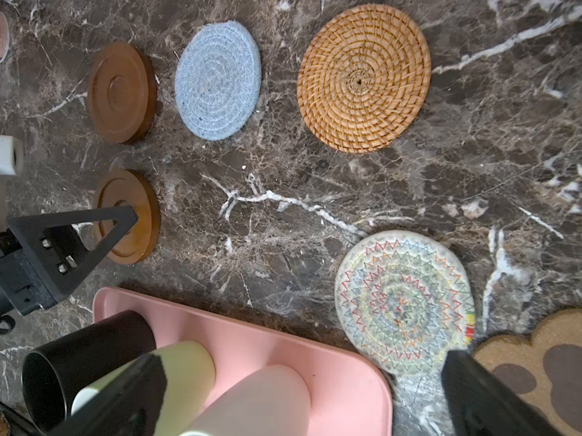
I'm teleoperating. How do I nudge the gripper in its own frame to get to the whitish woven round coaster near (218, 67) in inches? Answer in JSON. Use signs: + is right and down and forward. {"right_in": -3.4, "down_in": -2.8, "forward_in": 9.8}
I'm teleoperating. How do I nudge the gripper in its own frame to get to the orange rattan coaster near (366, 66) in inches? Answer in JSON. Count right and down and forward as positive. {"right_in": 1.9, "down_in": -3.0, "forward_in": 7.4}
